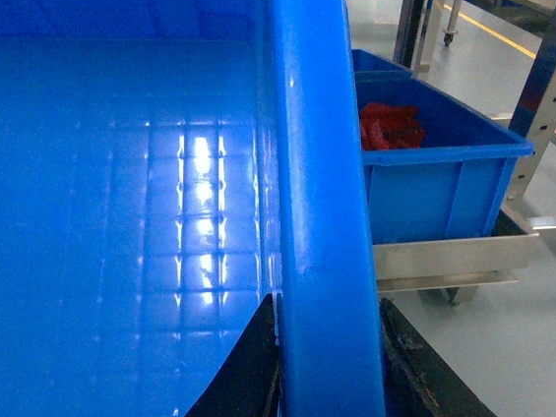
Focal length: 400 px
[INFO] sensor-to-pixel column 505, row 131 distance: 0.617 m
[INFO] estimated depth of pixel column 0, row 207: 0.228 m
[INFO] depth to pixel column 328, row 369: 0.068 m
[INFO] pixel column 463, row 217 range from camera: 0.629 m
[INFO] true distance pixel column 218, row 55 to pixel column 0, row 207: 0.162 m
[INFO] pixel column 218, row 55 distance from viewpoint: 0.264 m
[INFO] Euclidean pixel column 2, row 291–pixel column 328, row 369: 0.217 m
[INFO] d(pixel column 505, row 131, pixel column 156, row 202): 0.591 m
